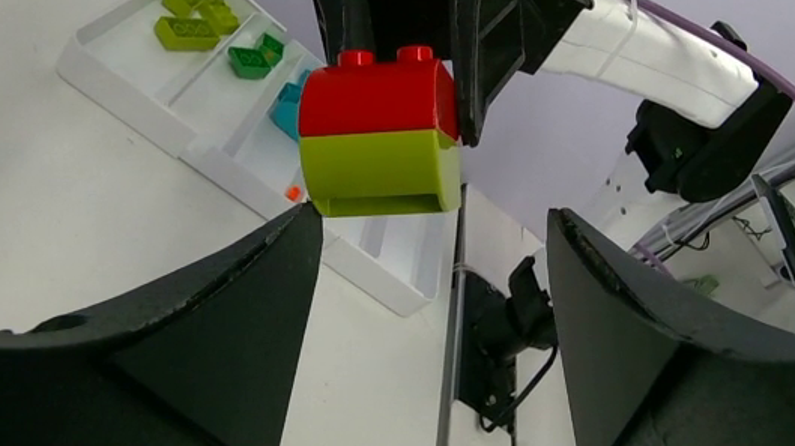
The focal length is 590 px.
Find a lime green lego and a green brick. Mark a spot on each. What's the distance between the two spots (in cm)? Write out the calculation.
Lime green lego: at (374, 173), depth ≈ 13.4 cm
Green brick: at (251, 66), depth ≈ 69.2 cm
Offset in the image plane ≈ 24.3 cm
Depth offset = 69.2 − 13.4 = 55.8 cm
Straight-line distance = √(offset in the image plane² + depth offset²) = √(24.3² + 55.8²) = 60.9 cm
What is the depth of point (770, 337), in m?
0.071
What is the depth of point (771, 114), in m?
0.443
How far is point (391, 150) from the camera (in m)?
0.132
